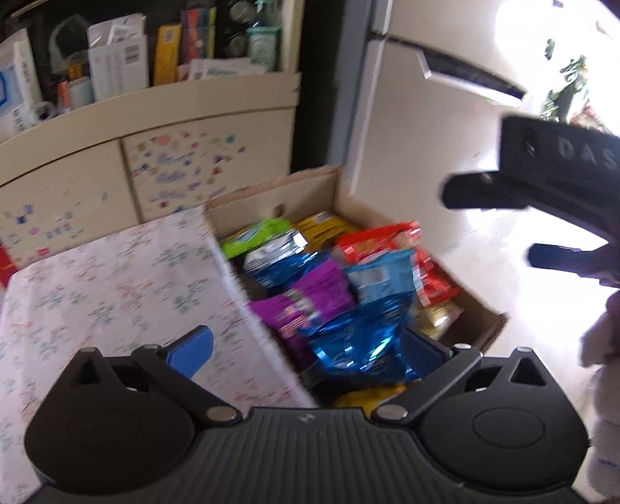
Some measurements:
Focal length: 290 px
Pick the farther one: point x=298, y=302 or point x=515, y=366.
point x=298, y=302
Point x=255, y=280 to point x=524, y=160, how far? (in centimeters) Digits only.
24.8
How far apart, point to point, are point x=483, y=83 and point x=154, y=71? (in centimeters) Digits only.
57.7
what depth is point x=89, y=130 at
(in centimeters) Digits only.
26.9
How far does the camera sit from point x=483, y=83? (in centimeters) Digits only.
40.8
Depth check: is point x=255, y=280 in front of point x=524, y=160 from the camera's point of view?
no
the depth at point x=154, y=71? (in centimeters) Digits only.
29.2
